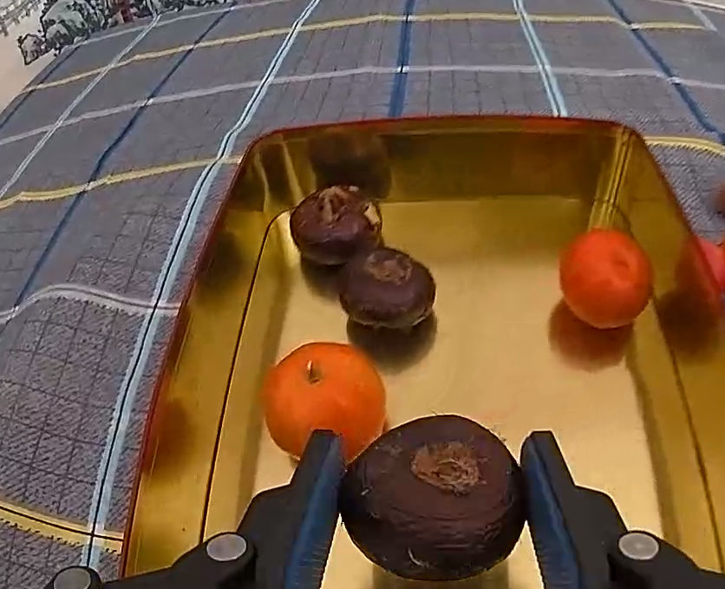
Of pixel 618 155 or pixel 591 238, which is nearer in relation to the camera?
pixel 591 238

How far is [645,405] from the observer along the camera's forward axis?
0.581ft

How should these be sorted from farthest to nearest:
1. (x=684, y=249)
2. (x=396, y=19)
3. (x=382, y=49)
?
(x=396, y=19) > (x=382, y=49) > (x=684, y=249)

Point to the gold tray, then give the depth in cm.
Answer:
(698, 381), 16.0 cm

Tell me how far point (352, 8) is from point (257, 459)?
45.0 cm

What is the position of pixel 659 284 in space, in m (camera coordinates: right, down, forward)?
(0.121, -0.005, 0.194)

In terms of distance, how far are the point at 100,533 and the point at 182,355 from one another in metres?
0.084

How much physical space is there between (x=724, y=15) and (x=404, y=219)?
1.654 feet

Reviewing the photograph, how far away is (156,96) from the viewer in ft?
1.323

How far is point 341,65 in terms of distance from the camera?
15.15 inches

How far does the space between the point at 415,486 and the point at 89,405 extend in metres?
0.173

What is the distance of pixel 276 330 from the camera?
224mm

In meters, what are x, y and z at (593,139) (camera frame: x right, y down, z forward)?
(0.103, -0.072, 0.220)

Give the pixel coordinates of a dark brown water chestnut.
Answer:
(434,507)

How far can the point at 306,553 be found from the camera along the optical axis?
8.0 centimetres

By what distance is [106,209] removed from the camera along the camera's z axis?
30.3 cm

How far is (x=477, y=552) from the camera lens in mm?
90

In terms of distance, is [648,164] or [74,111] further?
[74,111]

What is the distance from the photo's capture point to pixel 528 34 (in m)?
0.396
